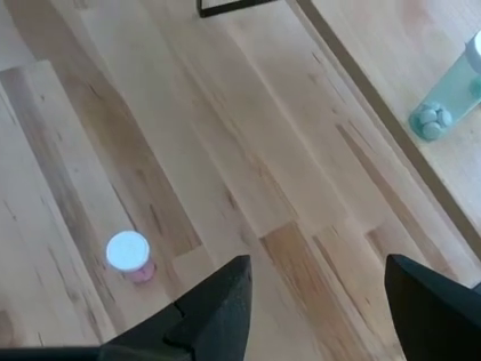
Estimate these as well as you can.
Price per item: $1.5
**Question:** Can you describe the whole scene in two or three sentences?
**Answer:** The view looks down on a light wood-plank surface, with two black gripper fingers at the bottom edge. A small pink container with a white lid stands on the left, and a see-through teal container with rounded pieces inside is at the upper right. Part of a thin dark frame shows at the top edge.

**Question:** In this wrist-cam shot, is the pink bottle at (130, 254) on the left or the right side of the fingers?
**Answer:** Left, that's it.

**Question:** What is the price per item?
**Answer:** $1.5 per item

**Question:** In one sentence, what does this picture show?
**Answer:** A robot gripper's dark fingers reach over a wooden surface with a small white-capped pink container and a clear teal container on it.

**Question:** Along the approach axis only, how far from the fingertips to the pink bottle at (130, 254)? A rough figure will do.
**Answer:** 118 mm from the fingertips.

